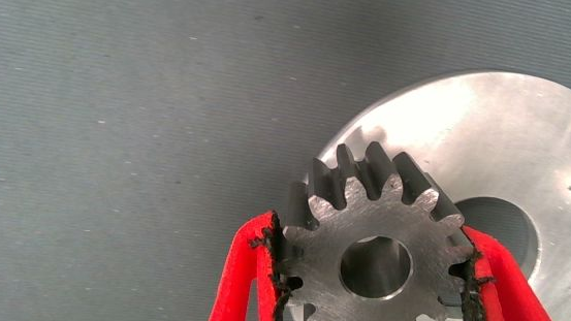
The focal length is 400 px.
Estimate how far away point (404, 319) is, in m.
0.09
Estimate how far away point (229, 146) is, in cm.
13.0
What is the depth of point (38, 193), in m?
0.13
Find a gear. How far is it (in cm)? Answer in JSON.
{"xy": [373, 255], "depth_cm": 9.3}
